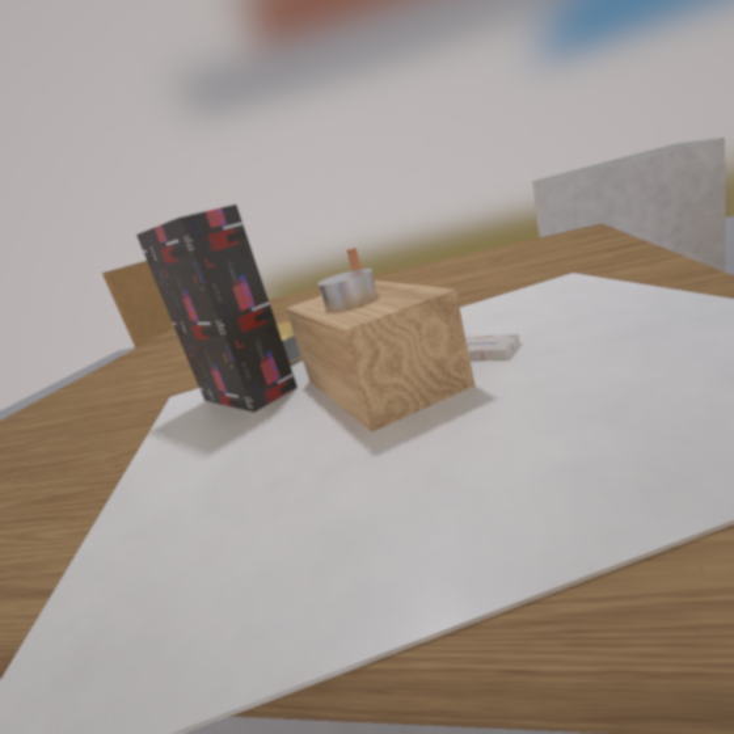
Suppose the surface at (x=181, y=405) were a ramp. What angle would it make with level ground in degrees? 0 deg
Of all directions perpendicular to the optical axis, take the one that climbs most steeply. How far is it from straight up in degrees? 19 deg
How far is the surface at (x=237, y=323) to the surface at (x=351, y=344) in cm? 14.0 cm
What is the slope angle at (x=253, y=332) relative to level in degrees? 90 deg
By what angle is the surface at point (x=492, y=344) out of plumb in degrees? 89 deg
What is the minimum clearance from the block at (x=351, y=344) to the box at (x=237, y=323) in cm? 1.3 cm
